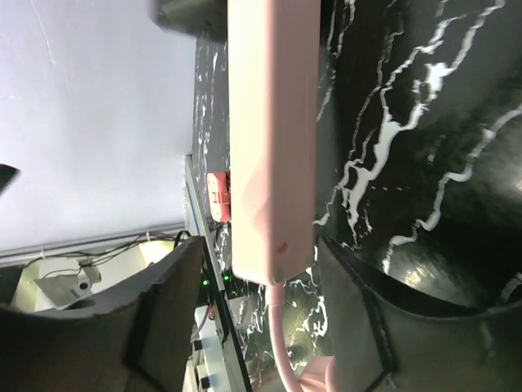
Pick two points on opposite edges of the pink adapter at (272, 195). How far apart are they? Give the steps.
Physical size: about 4.2 cm
Opposite edges: (231, 197), (314, 194)
Apparent size = sqrt((314 - 231)^2 + (197 - 194)^2) = 83 px
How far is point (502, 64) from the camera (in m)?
0.092
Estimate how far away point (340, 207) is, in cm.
18.1
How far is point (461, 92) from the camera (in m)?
0.105
